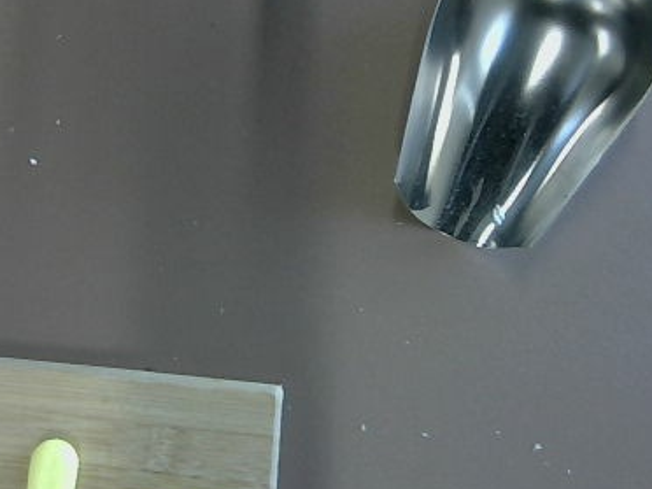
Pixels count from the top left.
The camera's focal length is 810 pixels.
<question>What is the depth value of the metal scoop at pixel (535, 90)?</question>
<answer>35.8 cm</answer>
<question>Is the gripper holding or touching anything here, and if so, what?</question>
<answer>I can't tell, because no gripper fingers are clearly visible in the picture.</answer>
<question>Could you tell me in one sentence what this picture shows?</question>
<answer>A shiny, curved metal scoop-like object is at the upper right over a grey-brown surface dotted with small white specks, with a wooden board and a yellow-green rounded object at the lower left.</answer>
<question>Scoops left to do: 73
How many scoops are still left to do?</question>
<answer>73 scoops</answer>
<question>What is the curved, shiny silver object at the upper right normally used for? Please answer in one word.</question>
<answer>Scooping</answer>
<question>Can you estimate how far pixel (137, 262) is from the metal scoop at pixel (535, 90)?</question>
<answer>20.5 cm</answer>
